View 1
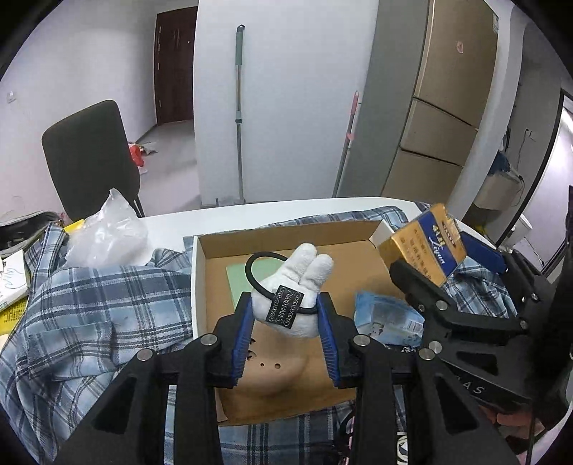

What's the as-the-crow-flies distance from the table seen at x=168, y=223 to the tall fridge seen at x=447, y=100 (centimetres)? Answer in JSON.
{"value_cm": 113}
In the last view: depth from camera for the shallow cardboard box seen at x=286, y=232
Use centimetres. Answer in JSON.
{"value_cm": 25}
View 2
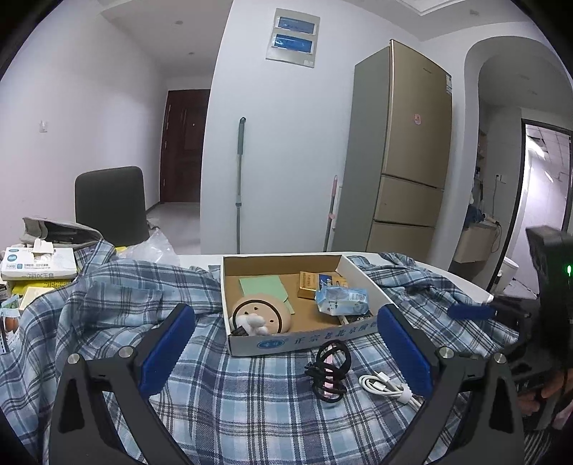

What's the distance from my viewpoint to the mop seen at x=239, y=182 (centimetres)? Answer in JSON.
{"value_cm": 133}
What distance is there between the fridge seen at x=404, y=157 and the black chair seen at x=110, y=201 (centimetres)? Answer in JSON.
{"value_cm": 143}
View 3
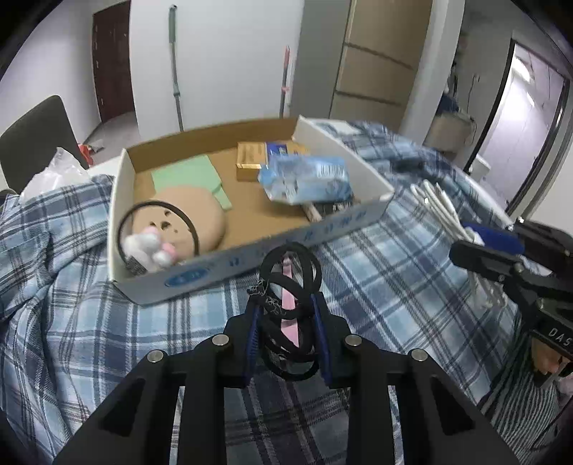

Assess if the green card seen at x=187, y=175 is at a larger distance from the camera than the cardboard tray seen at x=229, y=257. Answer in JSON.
{"value": true}
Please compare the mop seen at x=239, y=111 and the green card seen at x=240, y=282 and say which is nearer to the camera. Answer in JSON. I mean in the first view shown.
{"value": "green card"}
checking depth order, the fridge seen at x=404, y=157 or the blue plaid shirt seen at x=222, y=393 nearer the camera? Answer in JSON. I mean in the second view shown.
{"value": "blue plaid shirt"}
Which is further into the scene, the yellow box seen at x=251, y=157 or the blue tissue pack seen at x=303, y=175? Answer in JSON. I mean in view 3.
{"value": "yellow box"}
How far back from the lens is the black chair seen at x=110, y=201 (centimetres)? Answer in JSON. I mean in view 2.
{"value_cm": 71}
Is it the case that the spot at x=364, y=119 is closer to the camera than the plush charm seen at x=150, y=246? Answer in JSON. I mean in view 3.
{"value": false}
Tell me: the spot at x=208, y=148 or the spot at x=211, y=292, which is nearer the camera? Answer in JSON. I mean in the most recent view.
{"value": "spot at x=211, y=292"}
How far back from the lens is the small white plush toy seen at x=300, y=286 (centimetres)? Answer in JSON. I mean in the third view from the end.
{"value_cm": 12}
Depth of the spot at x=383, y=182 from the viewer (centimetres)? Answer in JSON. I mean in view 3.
{"value_cm": 20}
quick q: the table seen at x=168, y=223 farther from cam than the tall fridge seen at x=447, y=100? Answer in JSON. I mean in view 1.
{"value": false}
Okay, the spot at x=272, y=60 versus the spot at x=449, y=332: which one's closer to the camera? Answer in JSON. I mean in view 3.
{"value": "spot at x=449, y=332"}
